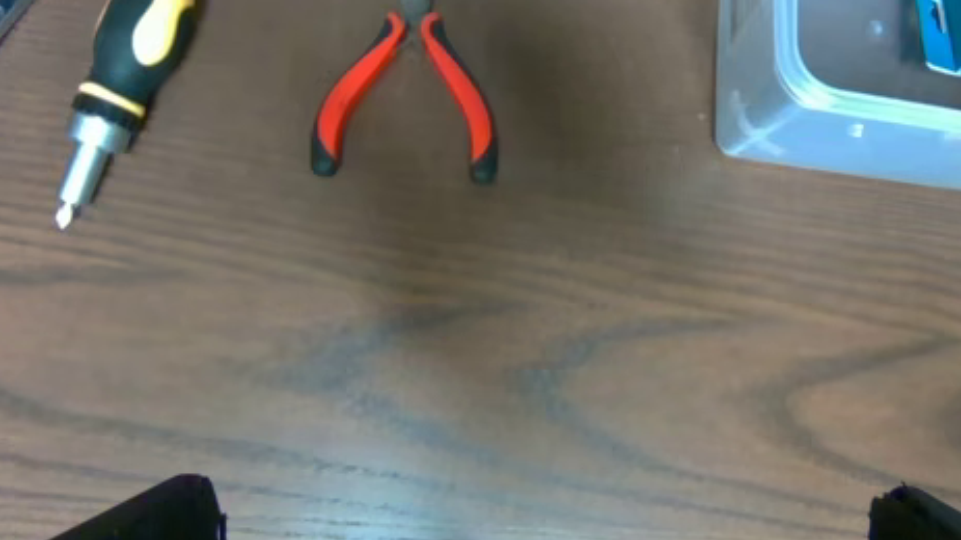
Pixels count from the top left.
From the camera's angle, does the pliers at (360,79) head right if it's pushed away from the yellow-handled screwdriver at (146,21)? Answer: Yes
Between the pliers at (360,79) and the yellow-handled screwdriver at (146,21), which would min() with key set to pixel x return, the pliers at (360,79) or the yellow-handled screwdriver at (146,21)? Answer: The yellow-handled screwdriver
